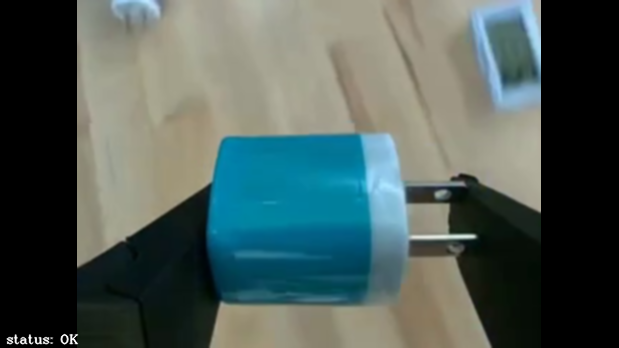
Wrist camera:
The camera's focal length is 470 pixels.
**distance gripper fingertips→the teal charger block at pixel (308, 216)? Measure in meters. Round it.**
0.03

